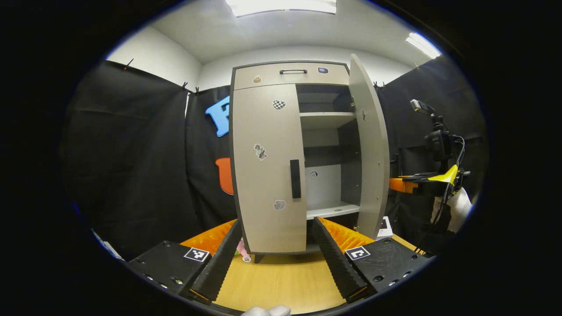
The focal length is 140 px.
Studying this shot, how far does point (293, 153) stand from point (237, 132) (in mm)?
216

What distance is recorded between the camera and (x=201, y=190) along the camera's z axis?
90.8 cm

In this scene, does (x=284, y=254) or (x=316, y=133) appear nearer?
(x=284, y=254)

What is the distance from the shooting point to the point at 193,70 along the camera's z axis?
114.3cm

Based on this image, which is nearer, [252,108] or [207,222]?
[252,108]

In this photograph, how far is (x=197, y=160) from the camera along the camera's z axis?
2.968 feet

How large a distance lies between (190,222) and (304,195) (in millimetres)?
881

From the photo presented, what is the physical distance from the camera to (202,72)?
1264mm

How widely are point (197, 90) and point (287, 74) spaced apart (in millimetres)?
941

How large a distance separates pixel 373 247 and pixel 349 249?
0.018 metres

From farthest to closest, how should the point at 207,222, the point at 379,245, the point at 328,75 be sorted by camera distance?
the point at 207,222 > the point at 328,75 > the point at 379,245

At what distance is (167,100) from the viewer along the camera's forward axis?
67.4cm

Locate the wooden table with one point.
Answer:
[281,281]

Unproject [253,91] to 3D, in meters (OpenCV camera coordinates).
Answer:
(-0.098, -0.299, 0.476)

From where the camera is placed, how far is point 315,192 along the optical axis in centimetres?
75.3

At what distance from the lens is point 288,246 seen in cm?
48.5

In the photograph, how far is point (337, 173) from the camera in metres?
0.746

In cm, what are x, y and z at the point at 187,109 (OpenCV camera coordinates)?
(-75.4, -47.2, 89.7)

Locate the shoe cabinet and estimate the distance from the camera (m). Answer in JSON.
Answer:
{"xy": [287, 74], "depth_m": 0.472}
